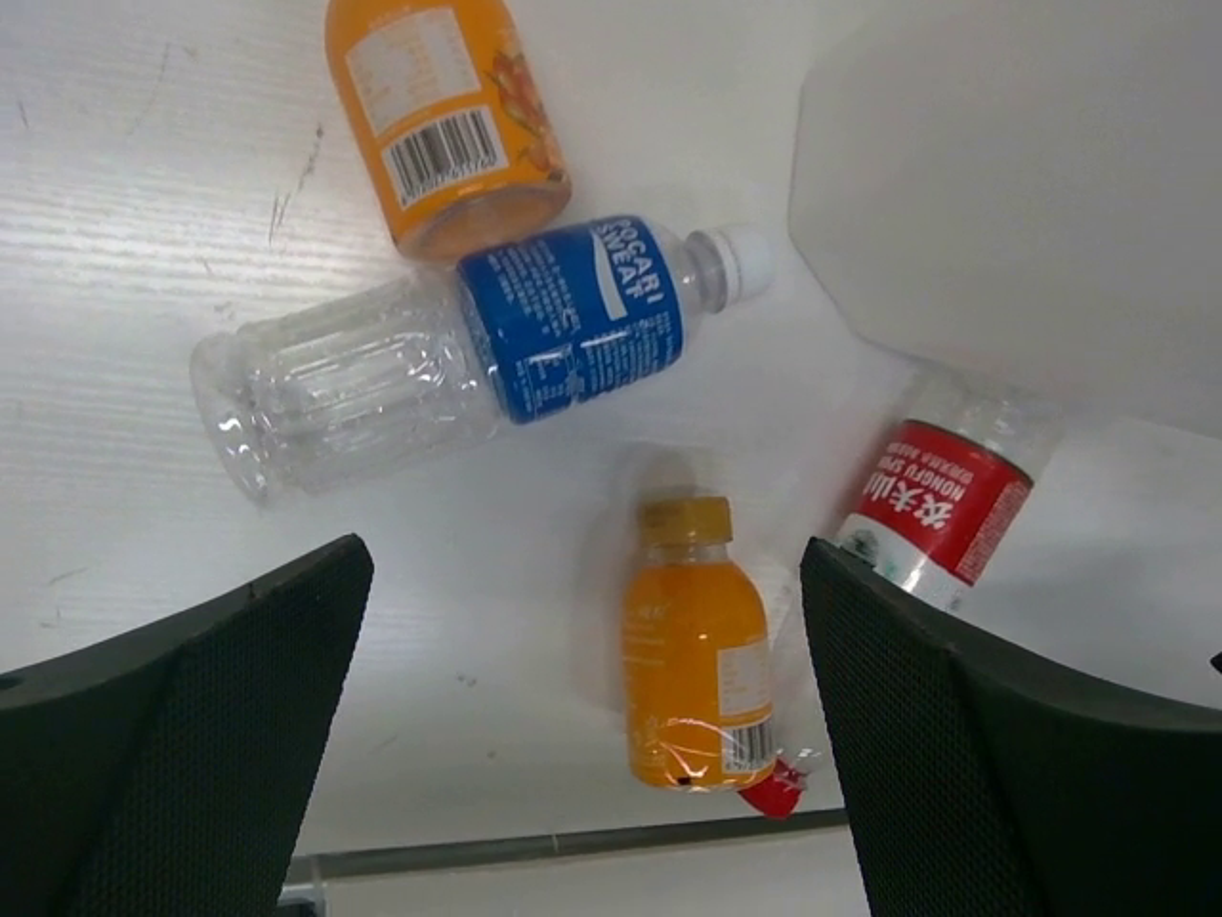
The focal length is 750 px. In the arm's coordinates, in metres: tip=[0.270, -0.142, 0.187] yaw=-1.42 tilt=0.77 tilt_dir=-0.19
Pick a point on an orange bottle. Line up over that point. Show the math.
Orange bottle: pixel (697, 679)
Where the gripper would land: (472, 438)
Offset right in the picture ≈ 0.078 m
Offset up in the picture ≈ -0.091 m
Picture right, in the arm's axes = (cos(yaw), sin(yaw)) = (cos(-1.42), sin(-1.42)) = (0.150, -0.989)
Picture up, in the arm's axes = (-sin(yaw), cos(yaw)) = (0.989, 0.150)
Move = offset right × picture right + offset up × picture up = 0.078 × (0.150, -0.989) + (-0.091) × (0.989, 0.150) = (-0.078, -0.091) m
Goal = tip + move = (0.270, -0.142) + (-0.078, -0.091) = (0.192, -0.233) m
Length of the move = √((-0.078)² + (-0.091)²) = 0.120 m
Lined up before the move (within 0.02 m)? 0.120 ≥ 0.02, so no
